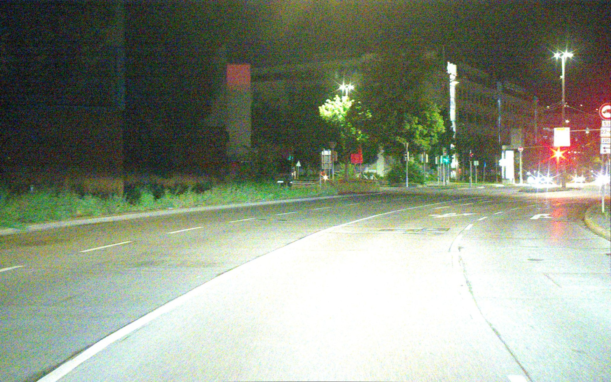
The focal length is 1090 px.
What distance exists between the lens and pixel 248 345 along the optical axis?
31.5 ft

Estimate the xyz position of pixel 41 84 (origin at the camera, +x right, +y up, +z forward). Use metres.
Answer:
(-9.46, 3.68, 39.42)

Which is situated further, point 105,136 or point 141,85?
point 141,85

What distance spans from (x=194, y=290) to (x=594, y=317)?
16.4 ft

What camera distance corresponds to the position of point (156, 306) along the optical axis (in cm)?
1218

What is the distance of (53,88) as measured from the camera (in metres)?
39.1

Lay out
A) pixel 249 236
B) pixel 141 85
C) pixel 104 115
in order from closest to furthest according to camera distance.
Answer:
pixel 249 236 < pixel 104 115 < pixel 141 85

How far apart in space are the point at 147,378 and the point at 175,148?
51.4 m

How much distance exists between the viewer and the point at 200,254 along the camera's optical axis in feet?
65.4

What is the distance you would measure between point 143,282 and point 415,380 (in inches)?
285

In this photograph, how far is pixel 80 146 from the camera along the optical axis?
157ft

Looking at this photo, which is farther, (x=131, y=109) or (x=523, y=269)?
(x=131, y=109)

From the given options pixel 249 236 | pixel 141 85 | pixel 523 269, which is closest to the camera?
pixel 523 269

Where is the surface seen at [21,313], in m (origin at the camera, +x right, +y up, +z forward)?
(-2.97, -1.31, 11.46)

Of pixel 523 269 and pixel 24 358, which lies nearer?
pixel 24 358

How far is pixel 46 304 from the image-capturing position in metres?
12.3

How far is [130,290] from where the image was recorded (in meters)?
13.9

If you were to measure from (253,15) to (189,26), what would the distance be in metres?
4.78

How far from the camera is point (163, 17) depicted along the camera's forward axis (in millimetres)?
57024

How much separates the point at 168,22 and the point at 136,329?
47775mm

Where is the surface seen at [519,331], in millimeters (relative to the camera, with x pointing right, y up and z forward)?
(2093, -1387, 10555)

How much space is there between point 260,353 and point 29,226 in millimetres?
16843

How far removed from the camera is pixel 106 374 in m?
8.09
